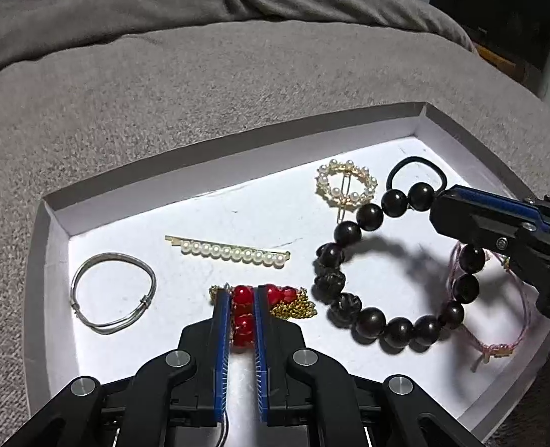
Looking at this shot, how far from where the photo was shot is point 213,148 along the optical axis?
172 mm

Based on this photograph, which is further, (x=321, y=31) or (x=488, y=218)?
(x=321, y=31)

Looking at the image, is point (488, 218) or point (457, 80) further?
point (457, 80)

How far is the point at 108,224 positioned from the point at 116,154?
7.2 centimetres

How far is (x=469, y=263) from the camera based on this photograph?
12.7 cm

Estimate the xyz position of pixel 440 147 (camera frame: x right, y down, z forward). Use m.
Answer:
(0.140, -0.063, 0.229)

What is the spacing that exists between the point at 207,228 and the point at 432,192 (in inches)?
4.78

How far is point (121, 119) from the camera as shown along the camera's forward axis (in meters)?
0.241

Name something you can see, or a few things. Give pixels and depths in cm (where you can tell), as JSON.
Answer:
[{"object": "dark screen", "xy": [499, 12]}, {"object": "pearl hair pin", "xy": [233, 251], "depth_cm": 16.1}, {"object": "round pearl clip", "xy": [346, 185], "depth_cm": 19.8}, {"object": "silver bangle", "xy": [115, 293]}, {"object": "shallow white tray", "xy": [52, 253], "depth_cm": 13.2}]

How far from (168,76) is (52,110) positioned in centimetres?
13.7

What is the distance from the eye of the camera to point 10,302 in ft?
0.395

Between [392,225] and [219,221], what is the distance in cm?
10.4

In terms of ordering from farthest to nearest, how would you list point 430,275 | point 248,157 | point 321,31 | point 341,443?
point 321,31
point 248,157
point 430,275
point 341,443

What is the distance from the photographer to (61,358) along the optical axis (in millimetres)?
102

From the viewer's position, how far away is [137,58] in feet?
1.153

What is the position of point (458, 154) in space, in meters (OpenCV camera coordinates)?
(0.151, -0.055, 0.216)

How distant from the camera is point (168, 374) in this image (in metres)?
0.069

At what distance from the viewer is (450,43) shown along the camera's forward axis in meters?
0.615
